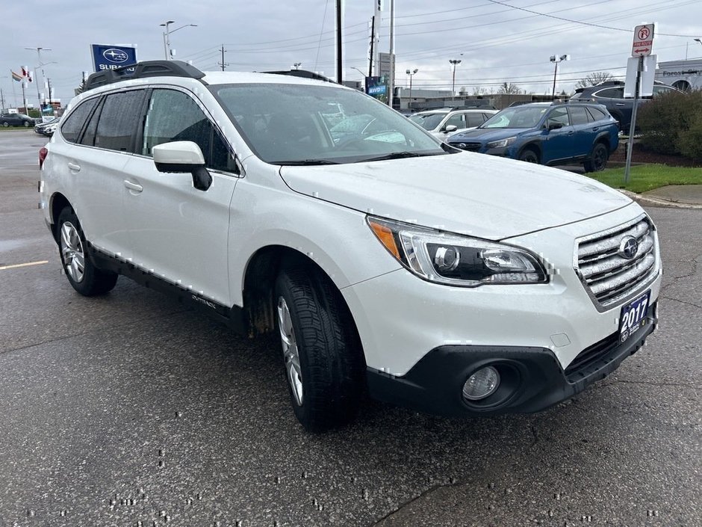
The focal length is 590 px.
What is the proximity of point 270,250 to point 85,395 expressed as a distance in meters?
1.49

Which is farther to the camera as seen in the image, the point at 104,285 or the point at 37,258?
the point at 37,258

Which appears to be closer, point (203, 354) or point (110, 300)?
point (203, 354)

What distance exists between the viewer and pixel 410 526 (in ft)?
7.39

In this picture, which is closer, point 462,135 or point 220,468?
point 220,468

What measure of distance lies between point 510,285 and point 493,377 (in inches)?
14.8

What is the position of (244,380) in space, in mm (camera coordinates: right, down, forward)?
(-638, 698, 3510)

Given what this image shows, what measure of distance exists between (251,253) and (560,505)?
1.76 metres

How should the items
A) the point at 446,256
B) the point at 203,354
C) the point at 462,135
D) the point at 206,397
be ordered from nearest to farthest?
the point at 446,256 < the point at 206,397 < the point at 203,354 < the point at 462,135

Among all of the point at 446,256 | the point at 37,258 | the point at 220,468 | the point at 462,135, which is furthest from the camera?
the point at 462,135

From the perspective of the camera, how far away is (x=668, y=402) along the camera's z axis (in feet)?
10.3

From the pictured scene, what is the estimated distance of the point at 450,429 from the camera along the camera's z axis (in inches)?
116

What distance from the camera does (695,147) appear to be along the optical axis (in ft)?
46.6

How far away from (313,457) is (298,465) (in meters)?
0.09

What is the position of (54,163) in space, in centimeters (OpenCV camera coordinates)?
(-255, -86, 505)

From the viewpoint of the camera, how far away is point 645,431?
2.86m

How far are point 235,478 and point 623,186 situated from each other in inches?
404

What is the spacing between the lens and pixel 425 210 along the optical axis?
234 cm

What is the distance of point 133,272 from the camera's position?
4.05m

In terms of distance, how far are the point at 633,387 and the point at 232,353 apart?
2.46m

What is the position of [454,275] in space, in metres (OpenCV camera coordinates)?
(0.39, 0.05, 2.22)

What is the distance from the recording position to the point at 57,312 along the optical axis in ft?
15.7

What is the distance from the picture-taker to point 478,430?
292 cm
